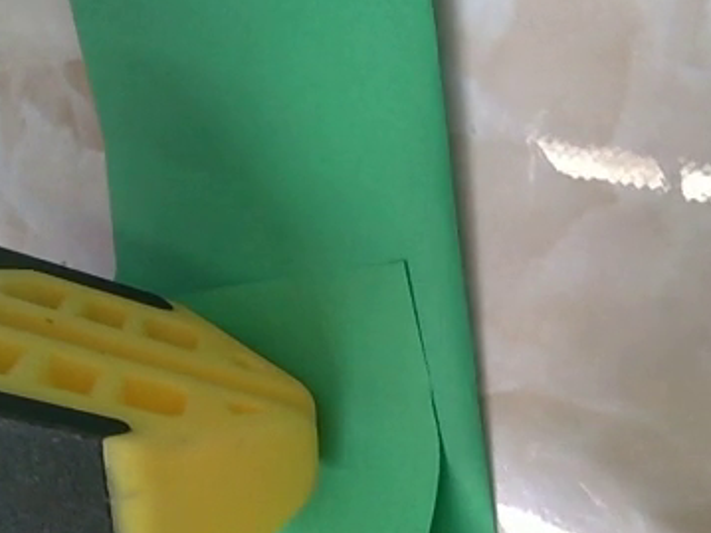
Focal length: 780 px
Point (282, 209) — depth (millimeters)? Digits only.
142
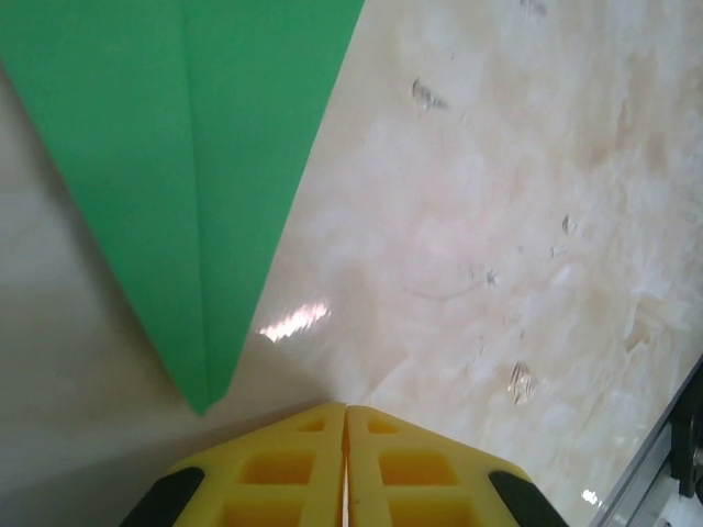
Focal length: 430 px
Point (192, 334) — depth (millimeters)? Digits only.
71
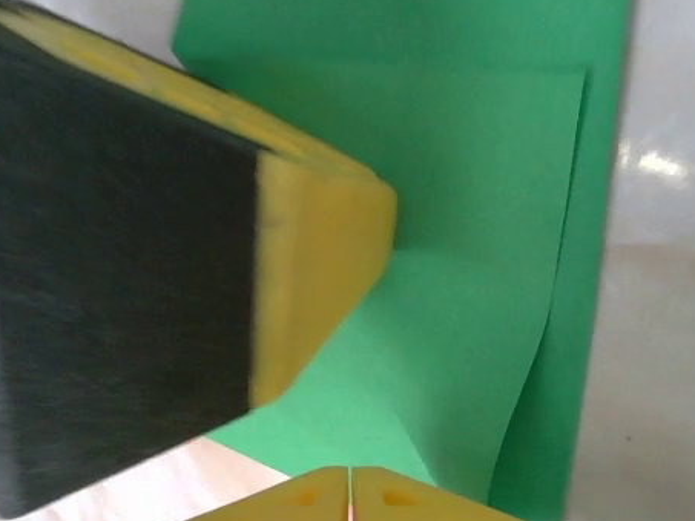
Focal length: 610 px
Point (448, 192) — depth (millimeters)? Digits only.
103
